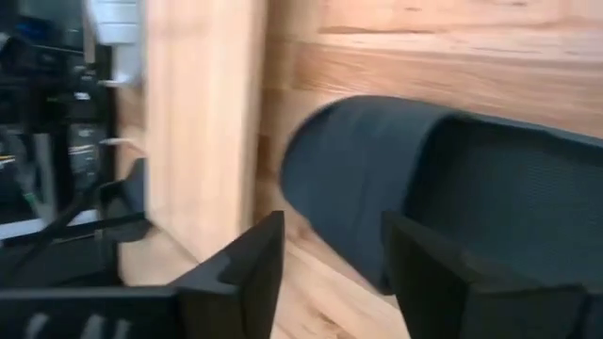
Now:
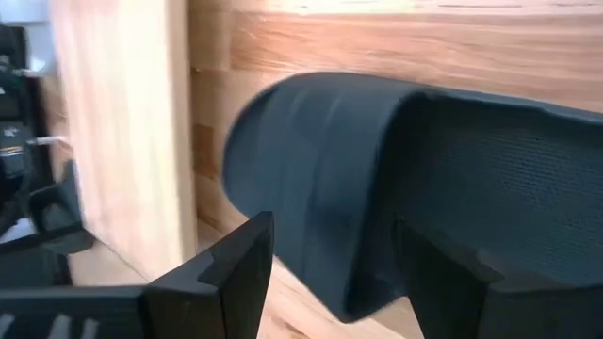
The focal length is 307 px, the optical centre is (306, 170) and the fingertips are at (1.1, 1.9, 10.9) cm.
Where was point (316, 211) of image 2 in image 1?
[362, 211]
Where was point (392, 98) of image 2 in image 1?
[430, 120]
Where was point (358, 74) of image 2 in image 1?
[403, 99]
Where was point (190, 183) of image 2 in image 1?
[251, 183]
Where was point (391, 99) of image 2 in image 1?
[429, 120]
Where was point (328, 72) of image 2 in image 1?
[378, 96]
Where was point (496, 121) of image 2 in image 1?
[514, 142]
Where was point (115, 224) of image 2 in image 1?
[178, 215]
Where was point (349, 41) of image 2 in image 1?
[397, 72]
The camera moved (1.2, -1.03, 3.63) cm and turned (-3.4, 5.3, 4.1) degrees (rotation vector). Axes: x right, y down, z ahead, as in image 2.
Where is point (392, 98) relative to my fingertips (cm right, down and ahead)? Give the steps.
In image 1: (430, 120)
Lens distortion: small
With the camera's turn undone = (430, 120) rotated by (3.4, -5.3, -4.1) degrees = (395, 95)
Disparity in x = 395 - 392 = 3 px, too small to triangulate
Depth ≈ 11.5 cm
Right of the camera = (x - centre x) · depth / focal length = (392 - 306) · 11.5 / 307 = 3.2 cm
Down from the camera = (y - centre y) · depth / focal length = (98 - 170) · 11.5 / 307 = -2.7 cm
From the fingertips = (right, down, depth) - fingertips = (3.2, -2.7, 11.5) - (1.1, 1.9, 10.9) = (2.1, -4.6, 0.6) cm
Between the fingers? no
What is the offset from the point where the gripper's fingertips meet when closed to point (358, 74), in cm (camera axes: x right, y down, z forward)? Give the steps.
In image 1: (403, 99)
Lens distortion: small
With the camera's turn undone = (403, 99) rotated by (3.4, -5.3, -4.1) degrees = (368, 76)
Disparity in x = 368 - 358 = 10 px
Pixels from centre = 368 - 306 = 62 px
Depth = (focal length · move right - pixels from centre · move ahead) / disparity = (307 · 1.2 - 62 · 3.63) / 10 = (368.4 - 225.06) / 10 = 143.34 / 10 = 14.3 cm
Right of the camera = (x - centre x) · depth / focal length = (358 - 306) · 14.3 / 307 = 2.4 cm
Down from the camera = (y - centre y) · depth / focal length = (74 - 170) · 14.3 / 307 = -4.5 cm
From the fingertips = (right, down, depth) - fingertips = (2.4, -4.5, 14.3) - (1.1, 1.9, 10.9) = (1.3, -6.4, 3.4) cm
Between the fingers? no
